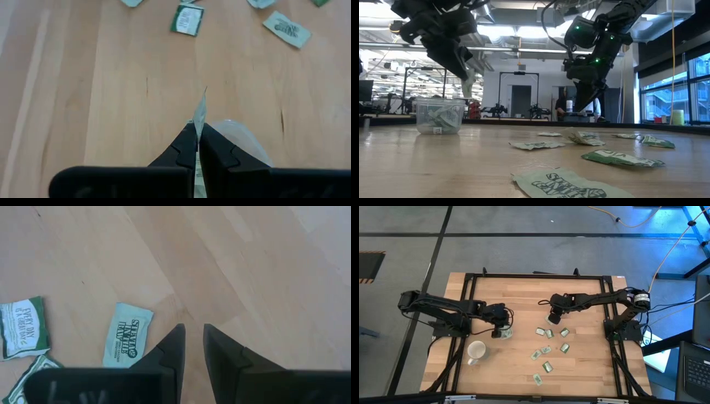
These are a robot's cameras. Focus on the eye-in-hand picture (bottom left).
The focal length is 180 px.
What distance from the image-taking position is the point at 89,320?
0.160 metres

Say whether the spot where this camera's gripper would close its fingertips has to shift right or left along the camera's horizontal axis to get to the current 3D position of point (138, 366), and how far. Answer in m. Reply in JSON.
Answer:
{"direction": "left", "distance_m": 0.023}

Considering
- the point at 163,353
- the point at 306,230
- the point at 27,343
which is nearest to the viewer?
the point at 163,353

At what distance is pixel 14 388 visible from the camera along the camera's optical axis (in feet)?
0.494

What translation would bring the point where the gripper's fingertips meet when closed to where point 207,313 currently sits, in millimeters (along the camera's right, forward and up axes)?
(20, 54, 10)

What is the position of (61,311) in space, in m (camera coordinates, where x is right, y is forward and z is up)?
(-0.102, 0.160, -0.007)

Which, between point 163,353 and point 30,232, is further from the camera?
point 30,232

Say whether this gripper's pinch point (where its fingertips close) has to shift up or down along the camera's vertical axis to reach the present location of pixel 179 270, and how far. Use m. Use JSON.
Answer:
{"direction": "up", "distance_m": 0.050}

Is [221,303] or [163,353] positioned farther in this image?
[221,303]

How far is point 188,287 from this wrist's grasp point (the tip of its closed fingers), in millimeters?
66

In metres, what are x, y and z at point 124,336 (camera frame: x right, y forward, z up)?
(-0.045, 0.158, -0.029)

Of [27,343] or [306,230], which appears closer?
[27,343]

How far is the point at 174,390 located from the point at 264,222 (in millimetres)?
184

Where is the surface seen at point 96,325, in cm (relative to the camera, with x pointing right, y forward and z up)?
(-7.0, 15.9, -1.9)

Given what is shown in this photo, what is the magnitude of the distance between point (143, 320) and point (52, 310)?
0.083 m

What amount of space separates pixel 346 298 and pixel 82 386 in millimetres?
226

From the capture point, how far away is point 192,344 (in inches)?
6.27

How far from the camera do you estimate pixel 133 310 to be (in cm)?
16.1

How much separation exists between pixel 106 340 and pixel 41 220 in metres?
0.134

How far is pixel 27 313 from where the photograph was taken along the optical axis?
159 millimetres

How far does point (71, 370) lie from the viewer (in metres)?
0.035

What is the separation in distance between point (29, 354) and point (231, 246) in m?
0.208

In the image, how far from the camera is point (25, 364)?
0.153 meters

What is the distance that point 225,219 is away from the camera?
175 millimetres

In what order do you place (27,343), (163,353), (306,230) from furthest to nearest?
(306,230) > (27,343) > (163,353)

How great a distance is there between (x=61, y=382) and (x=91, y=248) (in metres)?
0.160

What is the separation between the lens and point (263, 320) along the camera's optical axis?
0.164m
